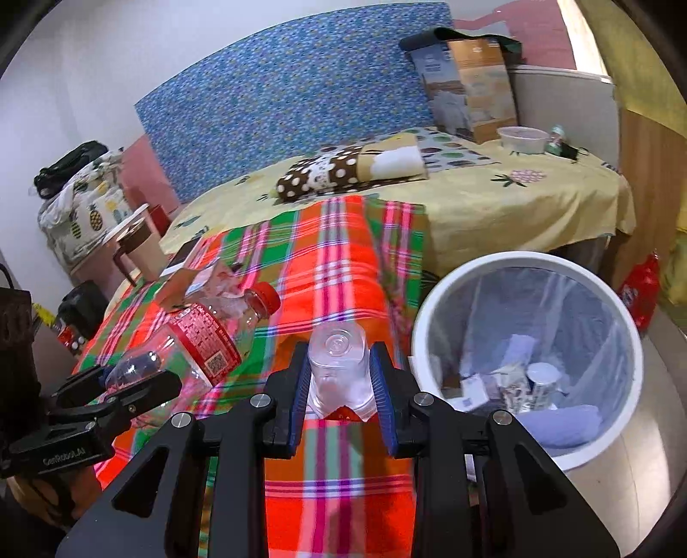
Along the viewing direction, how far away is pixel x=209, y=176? ~90.8 centimetres
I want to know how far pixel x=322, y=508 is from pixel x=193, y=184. ~114.6 centimetres
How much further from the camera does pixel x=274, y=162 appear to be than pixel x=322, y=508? ~81.2 centimetres
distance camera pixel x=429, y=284 ~42.6 centimetres
